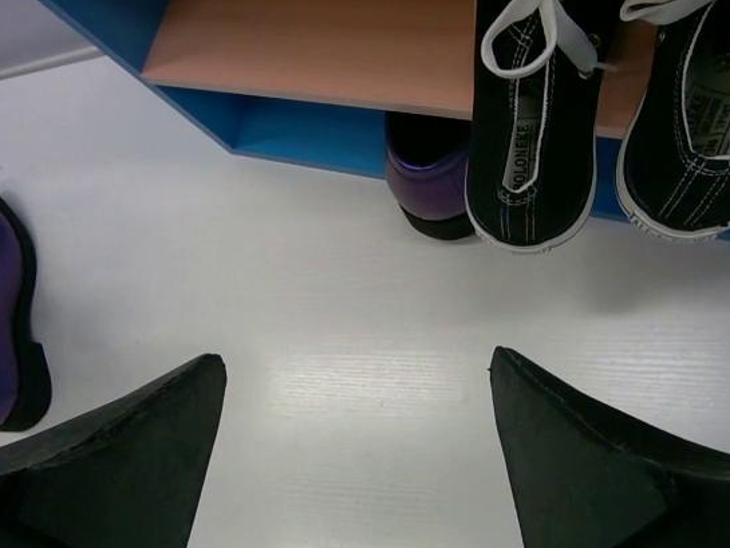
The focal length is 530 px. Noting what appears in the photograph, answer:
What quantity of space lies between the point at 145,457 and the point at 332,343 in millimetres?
367

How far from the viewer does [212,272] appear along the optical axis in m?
0.526

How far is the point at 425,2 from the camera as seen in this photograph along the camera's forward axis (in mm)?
345

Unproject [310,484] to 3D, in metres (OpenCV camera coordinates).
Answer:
(-0.046, 0.176, 0.436)

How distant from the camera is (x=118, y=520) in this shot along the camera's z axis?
8.7 centimetres

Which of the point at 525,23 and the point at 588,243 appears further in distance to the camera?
the point at 588,243

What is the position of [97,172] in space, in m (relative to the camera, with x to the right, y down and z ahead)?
(-0.308, -0.117, 0.616)

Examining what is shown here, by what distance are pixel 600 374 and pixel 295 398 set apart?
0.250m

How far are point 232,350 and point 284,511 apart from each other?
0.151 m

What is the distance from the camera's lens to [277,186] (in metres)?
0.525

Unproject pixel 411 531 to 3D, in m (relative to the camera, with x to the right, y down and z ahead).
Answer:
(0.036, 0.199, 0.400)

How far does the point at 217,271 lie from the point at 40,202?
27.8 centimetres

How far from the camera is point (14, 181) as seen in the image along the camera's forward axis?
662mm

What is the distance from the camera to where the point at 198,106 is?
48.6cm

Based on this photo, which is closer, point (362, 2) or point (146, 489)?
point (146, 489)

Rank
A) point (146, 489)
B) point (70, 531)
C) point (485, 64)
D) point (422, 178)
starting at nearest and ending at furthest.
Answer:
point (70, 531) → point (146, 489) → point (485, 64) → point (422, 178)

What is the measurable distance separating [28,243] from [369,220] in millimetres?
416

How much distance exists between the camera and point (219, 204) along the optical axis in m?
0.544

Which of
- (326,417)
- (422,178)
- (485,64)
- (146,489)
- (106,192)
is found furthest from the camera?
(106,192)

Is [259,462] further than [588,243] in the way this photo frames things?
Yes

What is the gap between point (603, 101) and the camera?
0.914 feet

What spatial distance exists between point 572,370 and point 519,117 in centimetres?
22.6

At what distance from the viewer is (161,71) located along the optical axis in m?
0.415
